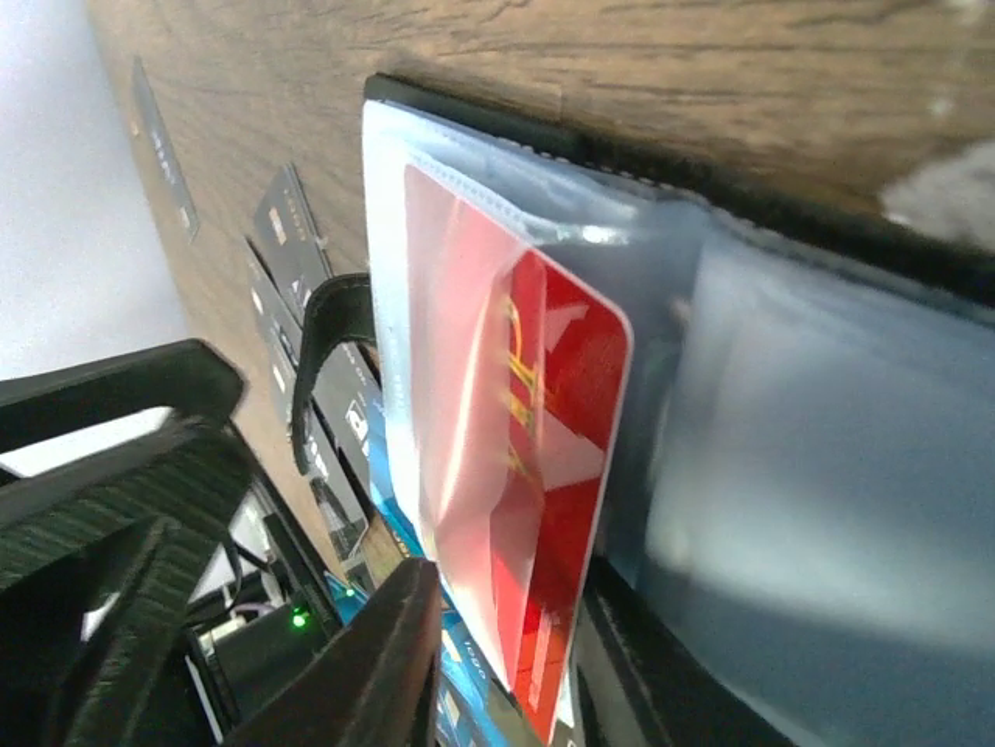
Should a person facing the camera turn right to look at the dark card @ <157, 125>? Answer: Yes
Reading this image like a line of Arabic text, which would you reach first, the red credit card @ <520, 350> or the dark card @ <157, 125>? Answer: The red credit card
If a horizontal line swept up the image from its bottom edge, which would it touch first, the dark card @ <157, 125> or the red credit card @ <520, 350>? Answer: The red credit card
